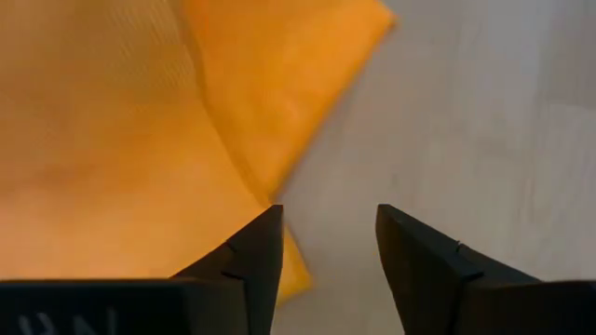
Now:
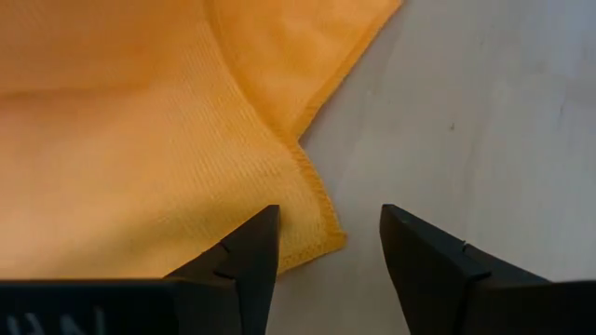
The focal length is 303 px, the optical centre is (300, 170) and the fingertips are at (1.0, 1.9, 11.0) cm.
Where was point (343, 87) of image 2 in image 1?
[310, 147]
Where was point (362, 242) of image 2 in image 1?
[326, 281]
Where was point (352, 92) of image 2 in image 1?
[318, 151]
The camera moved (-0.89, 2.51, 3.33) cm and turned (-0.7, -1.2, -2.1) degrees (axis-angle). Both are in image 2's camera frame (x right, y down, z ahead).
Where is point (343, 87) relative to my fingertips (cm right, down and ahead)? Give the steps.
Match in image 1: (310, 147)
Lens distortion: small
With the camera's turn undone = (310, 147) rotated by (0.7, 1.2, 2.1) degrees = (317, 144)
Shift in y = 144 - 87 = 57 px
Pixels from centre = 144 - 170 = -26 px
Depth = (focal length · move down - pixels from centre · move ahead) / shift = (303 · 2.51 - (-26) · 3.33) / 57 = (760.53 - (-86.58)) / 57 = 847.11 / 57 = 14.9 cm
Right of the camera = (x - centre x) · depth / focal length = (343 - 300) · 14.9 / 303 = 2.1 cm
Down from the camera = (y - centre y) · depth / focal length = (87 - 170) · 14.9 / 303 = -4.1 cm
Offset = (right, down, depth) - fingertips = (2.1, -4.1, 14.9) - (1.0, 1.9, 11.0) = (1.1, -6.0, 3.9) cm
Between the fingers? no
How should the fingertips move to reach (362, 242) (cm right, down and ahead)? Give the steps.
Match in image 1: (326, 281)
Lens distortion: small
With the camera's turn undone = (326, 281) rotated by (0.7, 1.2, 2.1) degrees = (328, 278)
Shift in y = 278 - 242 = 36 px
Pixels from centre = 278 - 170 = 108 px
Depth = (focal length · move down - pixels from centre · move ahead) / shift = (303 · 2.51 - 108 · 3.33) / 36 = (760.53 - 359.64) / 36 = 400.89 / 36 = 11.1 cm
Right of the camera = (x - centre x) · depth / focal length = (362 - 300) · 11.1 / 303 = 2.3 cm
Down from the camera = (y - centre y) · depth / focal length = (242 - 170) · 11.1 / 303 = 2.6 cm
Offset = (right, down, depth) - fingertips = (2.3, 2.6, 11.1) - (1.0, 1.9, 11.0) = (1.3, 0.7, 0.1) cm
Between the fingers? yes
